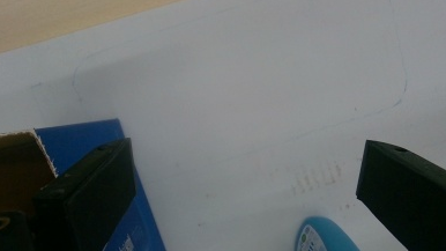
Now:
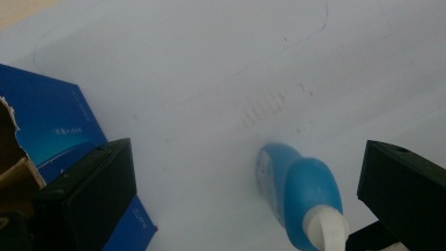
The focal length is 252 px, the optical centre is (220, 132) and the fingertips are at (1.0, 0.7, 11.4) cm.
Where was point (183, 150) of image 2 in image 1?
[222, 209]
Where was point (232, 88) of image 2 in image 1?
[288, 152]
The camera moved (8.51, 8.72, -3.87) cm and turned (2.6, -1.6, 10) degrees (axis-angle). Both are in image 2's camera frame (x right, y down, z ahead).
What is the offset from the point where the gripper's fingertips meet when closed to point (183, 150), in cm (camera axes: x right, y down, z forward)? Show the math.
Match in image 1: (222, 209)
Lens distortion: small
With the camera's turn undone = (222, 209) rotated by (-2.6, 1.6, -10) degrees = (244, 220)
Parallax in y = 220 - 150 = 70 px
Pixels from centre = 220 - 132 = 88 px
Depth = (focal length × move down - pixels from centre × move ahead) / parallax = (252 × 8.72 - 88 × (-3.87)) / 70 = (2197.44 - (-340.56)) / 70 = 2538 / 70 = 36.3 cm
Right of the camera ≈ -5.5 cm
Down from the camera ≈ 2.7 cm
From the fingertips = (right, down, depth) - fingertips = (-5.5, 2.7, 36.3) - (1.0, 0.7, 11.4) = (-6.5, 2.0, 24.9) cm
Would closing now pinch that exact spot? no
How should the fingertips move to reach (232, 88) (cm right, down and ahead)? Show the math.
Match in image 1: (288, 152)
Lens distortion: small
With the camera's turn undone = (288, 152) rotated by (-2.6, 1.6, -10) degrees = (299, 151)
Parallax in x = 299 - 232 = 67 px
Pixels from centre = 299 - 220 = 79 px
Depth = (focal length × move right - pixels from centre × move ahead) / parallax = (252 × 8.51 - 79 × (-3.87)) / 67 = (2144.52 - (-305.73)) / 67 = 2450.25 / 67 = 36.6 cm
Right of the camera = (x - centre x) × depth / focal length = (232 - 220) × 36.6 / 252 = 1.7 cm
Down from the camera = (y - centre y) × depth / focal length = (88 - 132) × 36.6 / 252 = -6.4 cm
From the fingertips = (right, down, depth) - fingertips = (1.7, -6.4, 36.6) - (1.0, 0.7, 11.4) = (0.7, -7.1, 25.2) cm
Would closing now pinch that exact spot? no
